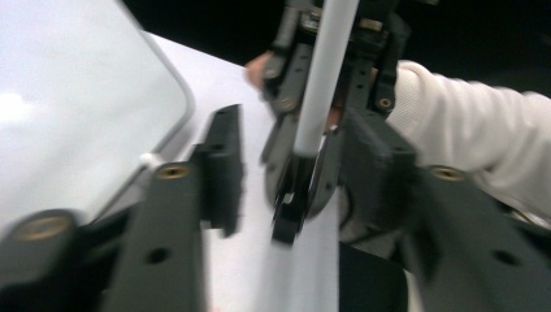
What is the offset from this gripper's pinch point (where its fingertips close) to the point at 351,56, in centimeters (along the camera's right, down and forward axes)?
(3.7, -5.1, 4.9)

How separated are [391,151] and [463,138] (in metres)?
0.27

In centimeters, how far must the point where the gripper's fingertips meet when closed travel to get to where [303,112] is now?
1.7

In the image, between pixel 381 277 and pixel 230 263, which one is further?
pixel 381 277

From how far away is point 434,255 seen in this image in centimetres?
6.1

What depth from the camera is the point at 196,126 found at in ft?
1.14

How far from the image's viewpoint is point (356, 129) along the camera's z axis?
0.297 ft

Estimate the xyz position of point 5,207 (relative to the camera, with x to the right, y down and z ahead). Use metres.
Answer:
(-0.149, 0.028, 0.154)

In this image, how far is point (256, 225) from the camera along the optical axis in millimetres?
268

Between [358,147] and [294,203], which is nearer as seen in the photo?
[358,147]

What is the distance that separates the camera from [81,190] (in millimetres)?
190

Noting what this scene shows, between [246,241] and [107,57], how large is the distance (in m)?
0.20

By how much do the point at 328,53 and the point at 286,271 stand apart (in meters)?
0.19

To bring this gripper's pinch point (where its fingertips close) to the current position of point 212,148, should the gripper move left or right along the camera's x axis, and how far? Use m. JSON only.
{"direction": "left", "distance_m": 0.023}

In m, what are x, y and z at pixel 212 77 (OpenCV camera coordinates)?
(-0.101, -0.126, 0.450)

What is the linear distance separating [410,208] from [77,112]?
226 millimetres

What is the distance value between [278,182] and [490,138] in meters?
0.29

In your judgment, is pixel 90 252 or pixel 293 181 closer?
pixel 90 252

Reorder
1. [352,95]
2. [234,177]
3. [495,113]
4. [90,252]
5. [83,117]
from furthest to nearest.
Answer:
[495,113] → [83,117] → [352,95] → [234,177] → [90,252]

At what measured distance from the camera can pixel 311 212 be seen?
4.72 inches

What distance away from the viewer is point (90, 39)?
0.760 feet

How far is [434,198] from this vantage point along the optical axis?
0.212 ft

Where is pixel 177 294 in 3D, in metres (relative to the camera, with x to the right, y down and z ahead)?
(-0.016, 0.022, 0.045)

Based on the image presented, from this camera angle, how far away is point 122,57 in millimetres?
255

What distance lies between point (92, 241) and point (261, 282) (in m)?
0.18

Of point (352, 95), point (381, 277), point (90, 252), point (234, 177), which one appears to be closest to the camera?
point (90, 252)

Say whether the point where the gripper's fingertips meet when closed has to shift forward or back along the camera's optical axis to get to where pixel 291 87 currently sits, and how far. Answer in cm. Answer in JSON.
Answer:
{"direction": "forward", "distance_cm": 3.6}
